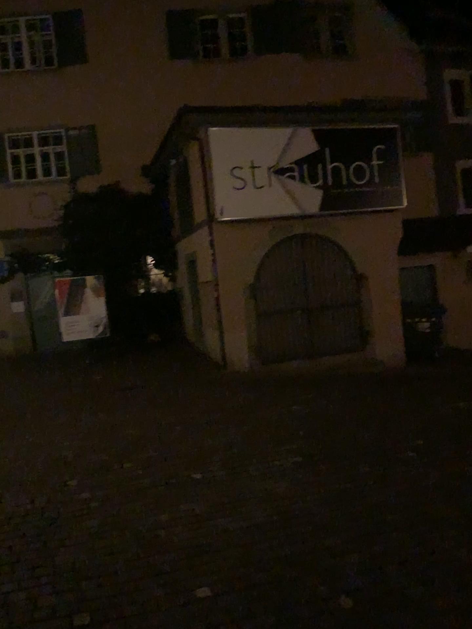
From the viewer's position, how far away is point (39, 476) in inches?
174

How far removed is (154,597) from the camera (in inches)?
105

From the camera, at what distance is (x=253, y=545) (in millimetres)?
3172

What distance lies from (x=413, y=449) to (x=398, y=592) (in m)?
2.41

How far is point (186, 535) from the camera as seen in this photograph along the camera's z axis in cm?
332

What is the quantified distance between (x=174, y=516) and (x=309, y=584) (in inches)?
47.2

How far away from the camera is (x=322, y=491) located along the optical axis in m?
3.98

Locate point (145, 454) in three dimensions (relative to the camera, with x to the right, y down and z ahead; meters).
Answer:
(-0.85, 1.39, 4.94)

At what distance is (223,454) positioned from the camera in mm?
4895

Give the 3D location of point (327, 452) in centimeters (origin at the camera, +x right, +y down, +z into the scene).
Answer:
(86, 136, 489)

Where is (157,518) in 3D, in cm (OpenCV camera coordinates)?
(-53, 145, 359)

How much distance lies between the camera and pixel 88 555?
122 inches

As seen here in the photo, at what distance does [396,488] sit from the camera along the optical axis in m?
4.00

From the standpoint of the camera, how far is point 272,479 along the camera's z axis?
426cm
